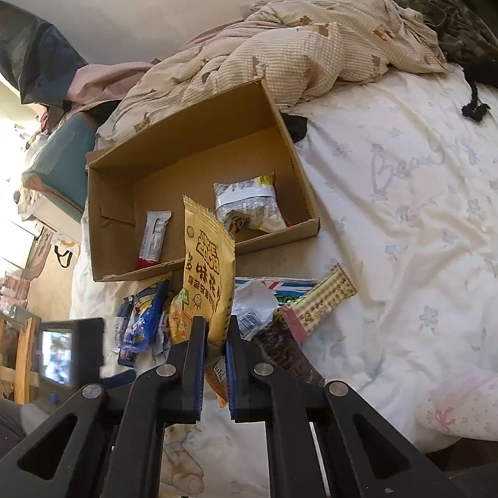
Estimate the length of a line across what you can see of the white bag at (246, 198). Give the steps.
Physical size: about 5.7 cm
Opposite edges: (244, 181), (252, 229)
Apparent size = sqrt((252 - 244)^2 + (229 - 181)^2) = 49 px
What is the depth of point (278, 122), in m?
0.221
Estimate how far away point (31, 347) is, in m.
1.118
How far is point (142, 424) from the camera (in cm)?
5.1
